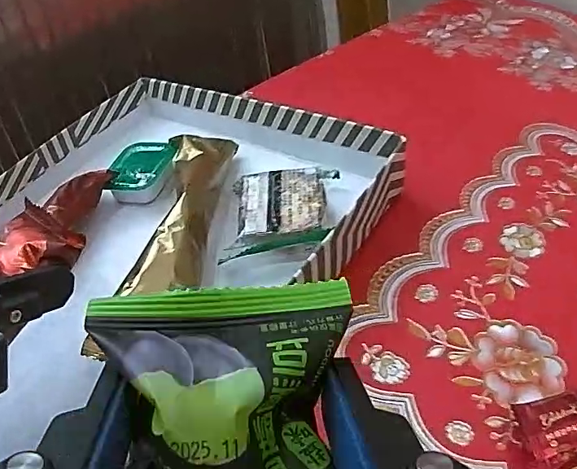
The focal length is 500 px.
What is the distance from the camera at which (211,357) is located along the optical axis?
101 millimetres

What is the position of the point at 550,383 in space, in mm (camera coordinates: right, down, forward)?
(120, 66, 198)

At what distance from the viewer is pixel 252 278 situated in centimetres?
25.9

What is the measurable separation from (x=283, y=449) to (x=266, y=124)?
0.844 feet

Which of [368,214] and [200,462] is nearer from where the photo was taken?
[200,462]

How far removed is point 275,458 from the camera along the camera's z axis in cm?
9.8

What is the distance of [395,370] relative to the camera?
0.214 m

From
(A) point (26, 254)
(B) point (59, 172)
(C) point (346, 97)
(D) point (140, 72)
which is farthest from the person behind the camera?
(D) point (140, 72)

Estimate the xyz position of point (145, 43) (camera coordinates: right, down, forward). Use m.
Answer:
(-0.168, -0.231, 0.555)

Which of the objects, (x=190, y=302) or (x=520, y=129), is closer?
(x=190, y=302)

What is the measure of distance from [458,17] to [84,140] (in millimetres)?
427

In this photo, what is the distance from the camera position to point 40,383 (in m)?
0.220

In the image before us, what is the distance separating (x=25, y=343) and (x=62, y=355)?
0.087 ft

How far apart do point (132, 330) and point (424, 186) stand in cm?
23.8

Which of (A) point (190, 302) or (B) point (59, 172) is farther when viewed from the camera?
(B) point (59, 172)

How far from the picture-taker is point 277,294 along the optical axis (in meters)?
0.113

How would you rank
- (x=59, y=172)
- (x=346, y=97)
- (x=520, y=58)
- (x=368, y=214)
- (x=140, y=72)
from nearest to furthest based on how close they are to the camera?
(x=368, y=214)
(x=59, y=172)
(x=346, y=97)
(x=520, y=58)
(x=140, y=72)

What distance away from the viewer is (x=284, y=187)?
0.902 feet

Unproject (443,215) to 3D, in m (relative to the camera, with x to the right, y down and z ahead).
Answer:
(0.091, -0.011, 0.284)

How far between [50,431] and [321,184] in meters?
0.213

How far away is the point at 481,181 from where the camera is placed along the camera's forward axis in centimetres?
30.3

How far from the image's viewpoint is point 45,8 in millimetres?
447

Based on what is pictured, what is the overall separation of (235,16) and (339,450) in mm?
636
